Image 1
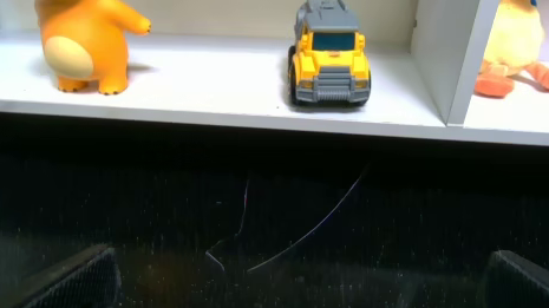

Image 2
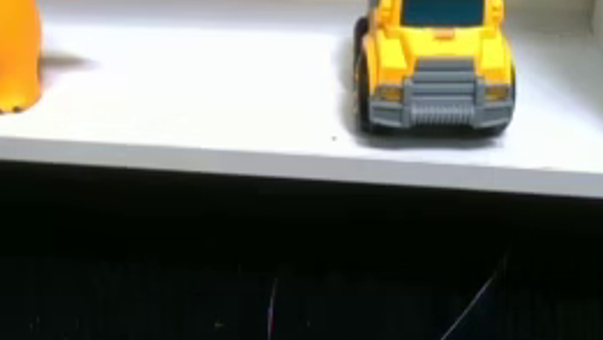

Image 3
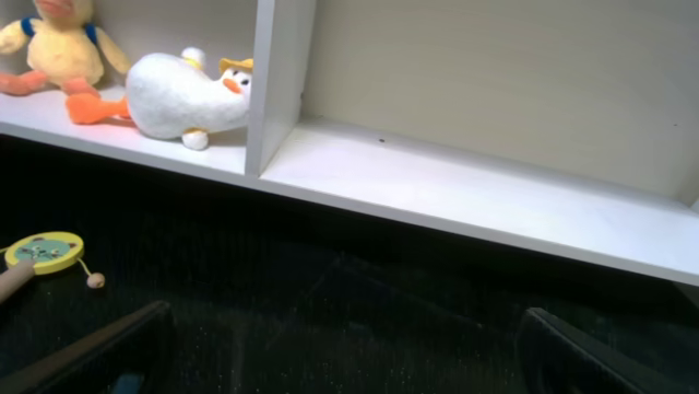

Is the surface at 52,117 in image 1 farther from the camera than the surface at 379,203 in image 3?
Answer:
Yes.
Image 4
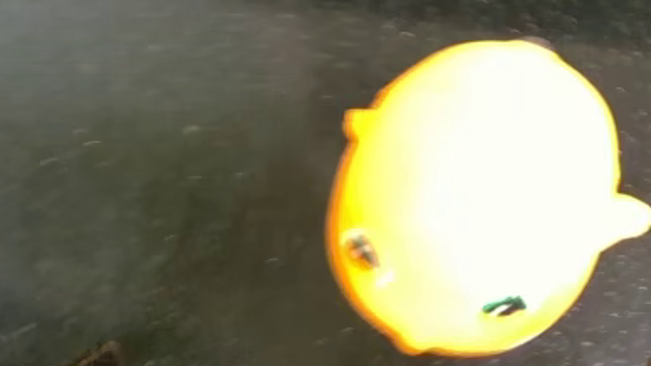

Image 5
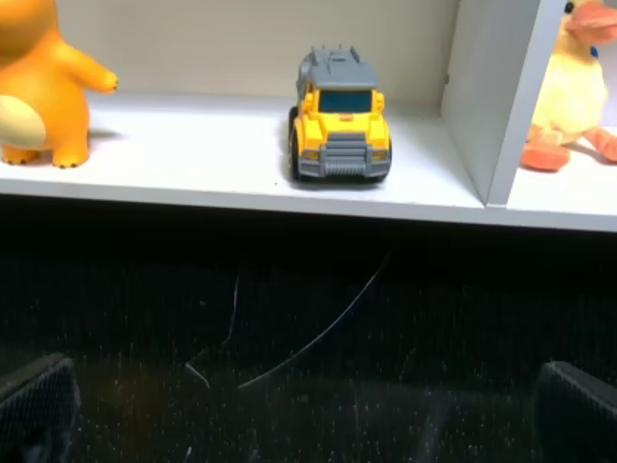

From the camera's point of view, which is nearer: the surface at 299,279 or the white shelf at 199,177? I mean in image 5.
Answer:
The white shelf at 199,177.
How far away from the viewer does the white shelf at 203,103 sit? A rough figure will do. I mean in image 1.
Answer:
~319 millimetres.
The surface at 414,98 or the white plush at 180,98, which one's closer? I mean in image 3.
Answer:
The white plush at 180,98.
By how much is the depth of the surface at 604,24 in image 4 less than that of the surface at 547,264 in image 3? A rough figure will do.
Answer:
206 millimetres.
